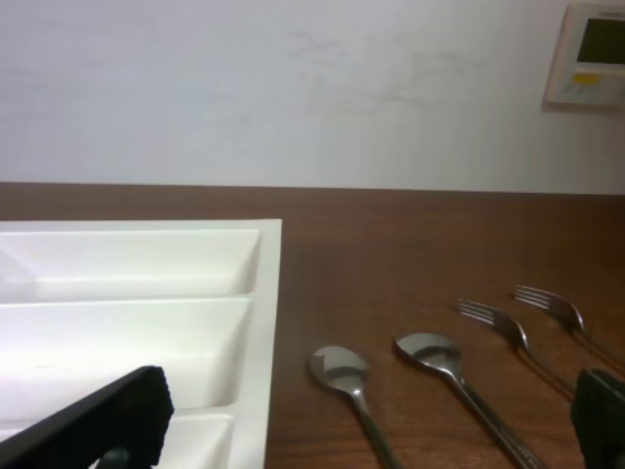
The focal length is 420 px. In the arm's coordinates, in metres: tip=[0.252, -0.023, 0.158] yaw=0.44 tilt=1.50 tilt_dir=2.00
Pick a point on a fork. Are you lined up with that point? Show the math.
Fork: at (556, 306)
Going straight down, the gripper lands: below the picture
Offset right in the picture ≈ 0.192 m
Offset up in the picture ≈ 0.253 m
Picture right, in the arm's axes = (cos(yaw), sin(yaw)) = (cos(0.44), sin(0.44)) = (0.905, 0.426)
Picture up, in the arm's axes = (-sin(yaw), cos(yaw)) = (-0.426, 0.905)
Move = offset right × picture right + offset up × picture up = 0.192 × (0.905, 0.426) + 0.253 × (-0.426, 0.905) = (0.066, 0.311) m
Target = tip + move = (0.252, -0.023) + (0.066, 0.311) = (0.318, 0.288) m
Length of the move = √(0.066² + 0.311²) = 0.318 m
Lined up (within 0.02 m)? 0.318 ≥ 0.02, so no
